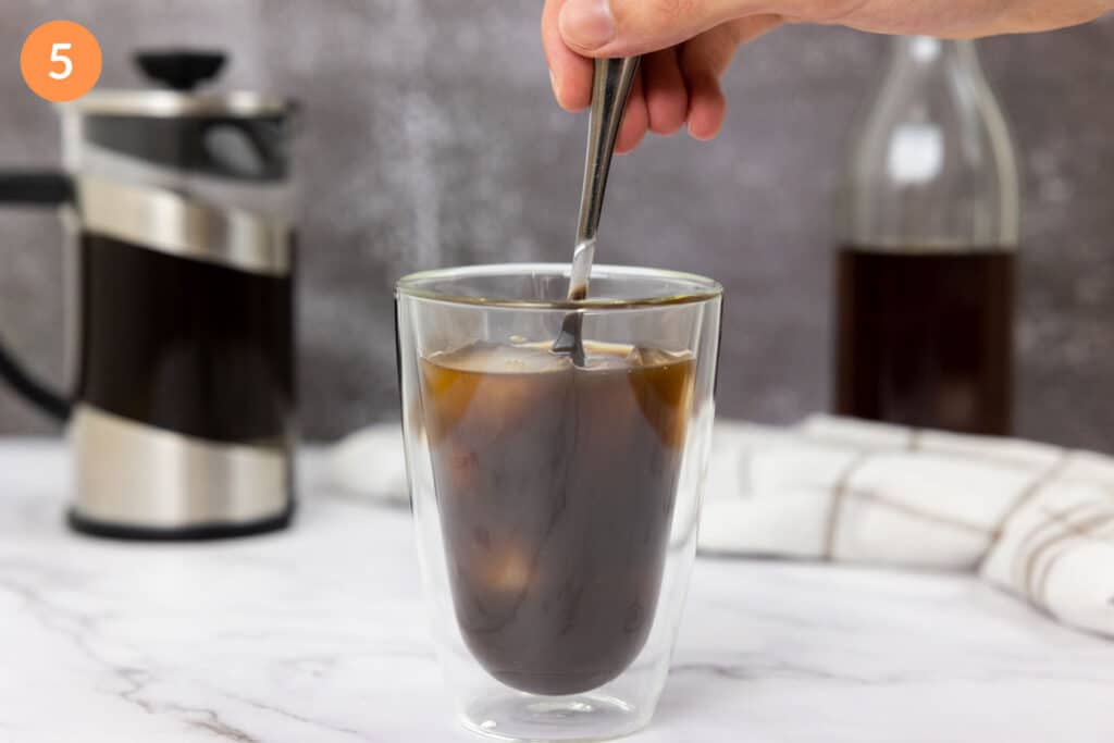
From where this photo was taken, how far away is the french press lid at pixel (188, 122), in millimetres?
755
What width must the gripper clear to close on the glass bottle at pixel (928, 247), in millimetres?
72
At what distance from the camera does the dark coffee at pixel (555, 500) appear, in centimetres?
57.8
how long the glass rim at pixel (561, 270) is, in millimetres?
94
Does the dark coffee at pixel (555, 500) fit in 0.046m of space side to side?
No.
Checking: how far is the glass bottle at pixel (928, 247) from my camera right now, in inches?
33.0
